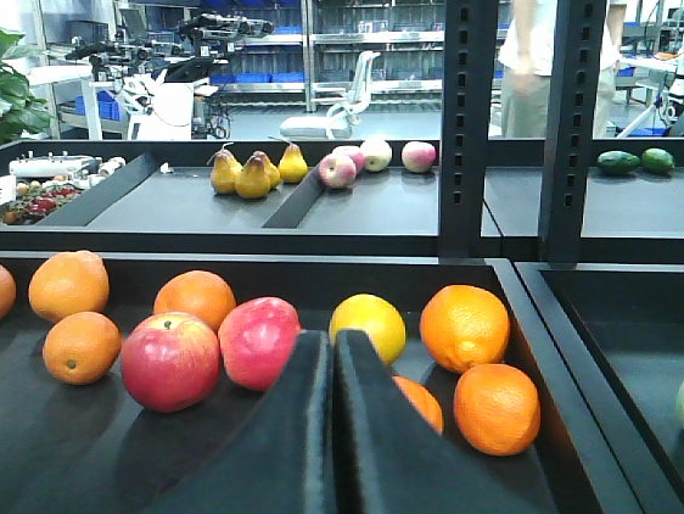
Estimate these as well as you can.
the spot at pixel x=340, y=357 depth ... 105 mm
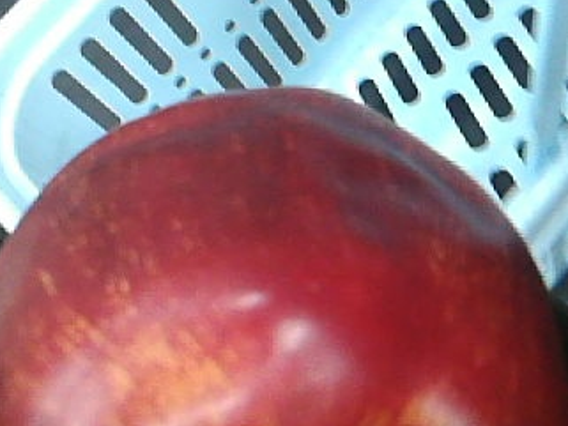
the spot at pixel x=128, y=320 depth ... 91 mm
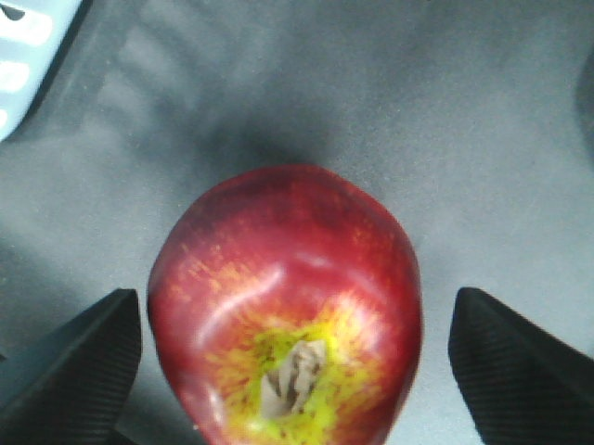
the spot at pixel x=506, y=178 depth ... 165 mm
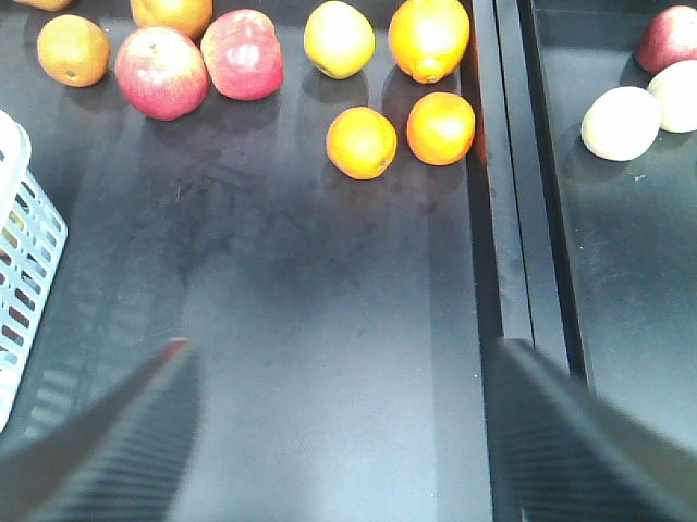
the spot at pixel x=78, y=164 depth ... 595 mm
